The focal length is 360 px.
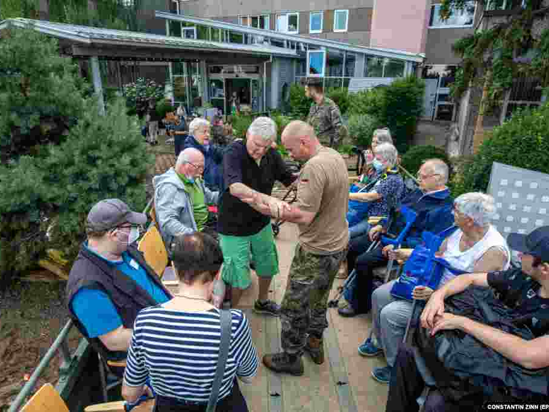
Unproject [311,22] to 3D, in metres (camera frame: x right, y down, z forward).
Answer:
(2.34, -11.78, 23.18)

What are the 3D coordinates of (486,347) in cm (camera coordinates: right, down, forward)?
(113, 75, 196)

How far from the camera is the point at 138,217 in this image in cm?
217

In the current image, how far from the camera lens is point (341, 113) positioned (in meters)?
15.8

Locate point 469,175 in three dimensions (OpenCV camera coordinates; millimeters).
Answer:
(2355, -365, 4441)

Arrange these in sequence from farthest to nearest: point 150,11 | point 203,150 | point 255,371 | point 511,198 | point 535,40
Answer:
1. point 150,11
2. point 535,40
3. point 203,150
4. point 511,198
5. point 255,371

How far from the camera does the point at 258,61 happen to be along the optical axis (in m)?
18.1

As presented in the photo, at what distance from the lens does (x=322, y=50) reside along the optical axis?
1890cm

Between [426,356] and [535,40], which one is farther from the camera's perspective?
[535,40]

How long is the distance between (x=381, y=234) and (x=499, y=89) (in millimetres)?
5706

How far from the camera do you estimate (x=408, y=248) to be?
331cm

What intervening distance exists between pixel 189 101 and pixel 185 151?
54.0ft

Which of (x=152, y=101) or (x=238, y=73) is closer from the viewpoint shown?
(x=152, y=101)

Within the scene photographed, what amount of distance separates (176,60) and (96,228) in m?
13.1

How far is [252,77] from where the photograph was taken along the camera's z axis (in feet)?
62.8

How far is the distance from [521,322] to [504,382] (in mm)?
402

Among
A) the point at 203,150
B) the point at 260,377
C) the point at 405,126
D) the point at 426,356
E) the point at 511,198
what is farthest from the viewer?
the point at 405,126

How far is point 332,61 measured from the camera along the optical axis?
18623 millimetres

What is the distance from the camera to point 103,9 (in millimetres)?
23442

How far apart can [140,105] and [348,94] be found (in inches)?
360

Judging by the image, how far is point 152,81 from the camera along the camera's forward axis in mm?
17818

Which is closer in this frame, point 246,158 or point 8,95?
point 246,158

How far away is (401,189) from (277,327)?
199 centimetres
